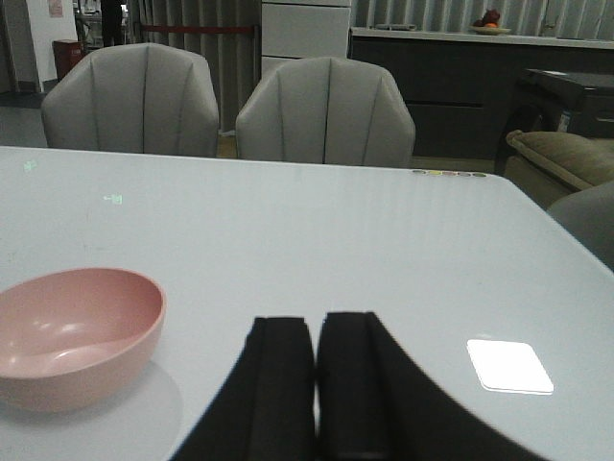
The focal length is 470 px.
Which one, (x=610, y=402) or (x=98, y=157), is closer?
(x=610, y=402)

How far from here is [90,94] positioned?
1.360 metres

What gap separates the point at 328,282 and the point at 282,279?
0.167 feet

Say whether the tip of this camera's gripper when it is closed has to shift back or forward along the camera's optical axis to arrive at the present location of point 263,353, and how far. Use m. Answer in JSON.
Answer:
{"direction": "back", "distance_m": 0.023}

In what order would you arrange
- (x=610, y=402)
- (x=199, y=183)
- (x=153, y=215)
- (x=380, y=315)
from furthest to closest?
(x=199, y=183)
(x=153, y=215)
(x=380, y=315)
(x=610, y=402)

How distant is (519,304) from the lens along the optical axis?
0.503 metres

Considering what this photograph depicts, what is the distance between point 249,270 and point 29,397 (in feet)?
0.857

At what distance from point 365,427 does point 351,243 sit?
54.8 cm

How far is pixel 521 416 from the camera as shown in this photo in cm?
35.8

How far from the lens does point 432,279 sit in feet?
1.778

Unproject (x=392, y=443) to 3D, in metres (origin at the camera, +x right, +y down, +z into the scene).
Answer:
(0.013, 0.034, 0.072)

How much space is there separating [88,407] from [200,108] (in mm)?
1068

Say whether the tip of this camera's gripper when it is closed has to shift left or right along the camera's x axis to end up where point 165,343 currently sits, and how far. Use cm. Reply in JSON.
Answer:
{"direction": "left", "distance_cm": 12.2}

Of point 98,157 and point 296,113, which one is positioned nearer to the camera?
point 98,157

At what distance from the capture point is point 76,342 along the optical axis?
38.8 centimetres

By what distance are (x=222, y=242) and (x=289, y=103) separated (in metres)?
0.814

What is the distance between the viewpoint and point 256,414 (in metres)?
0.076

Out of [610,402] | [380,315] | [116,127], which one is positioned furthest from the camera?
[116,127]

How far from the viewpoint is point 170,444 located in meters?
0.315

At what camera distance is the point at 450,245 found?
63.0 centimetres

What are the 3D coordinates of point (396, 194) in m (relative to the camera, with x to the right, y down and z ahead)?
(0.159, -0.043, 0.806)

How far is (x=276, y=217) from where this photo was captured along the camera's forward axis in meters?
0.682

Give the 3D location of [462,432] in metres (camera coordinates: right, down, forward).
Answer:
(0.023, 0.031, 0.070)

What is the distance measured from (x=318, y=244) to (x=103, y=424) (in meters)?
0.341

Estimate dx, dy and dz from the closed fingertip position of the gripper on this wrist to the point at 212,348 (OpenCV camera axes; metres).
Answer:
(-0.081, 0.078, 0.289)

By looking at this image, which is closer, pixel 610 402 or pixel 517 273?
pixel 610 402

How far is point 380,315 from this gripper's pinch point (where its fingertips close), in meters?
0.365
